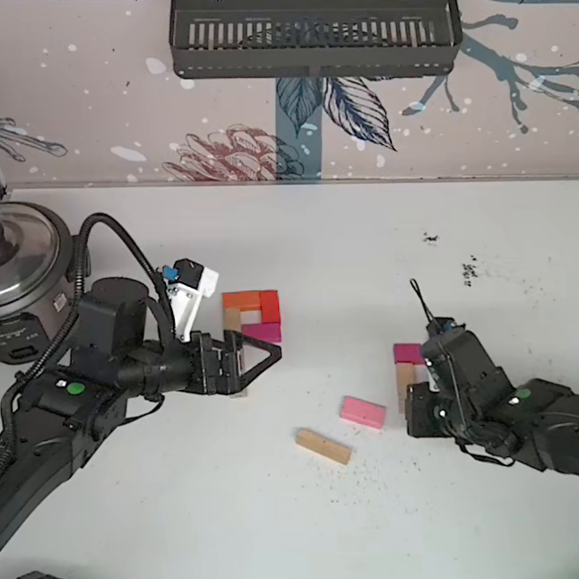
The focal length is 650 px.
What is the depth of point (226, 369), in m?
0.68
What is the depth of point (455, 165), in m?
1.26
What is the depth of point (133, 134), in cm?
120.0
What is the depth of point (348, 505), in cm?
86.2
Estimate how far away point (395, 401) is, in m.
0.95
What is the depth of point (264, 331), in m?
1.02
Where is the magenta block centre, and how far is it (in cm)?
(272, 333), 101.5 cm
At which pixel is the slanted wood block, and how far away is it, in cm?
(310, 441), 90.7 cm
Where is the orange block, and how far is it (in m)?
(242, 301), 1.058 m
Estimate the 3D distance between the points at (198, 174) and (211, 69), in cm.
36.8
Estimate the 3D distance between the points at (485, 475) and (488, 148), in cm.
61.2
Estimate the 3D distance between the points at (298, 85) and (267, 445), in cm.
59.7
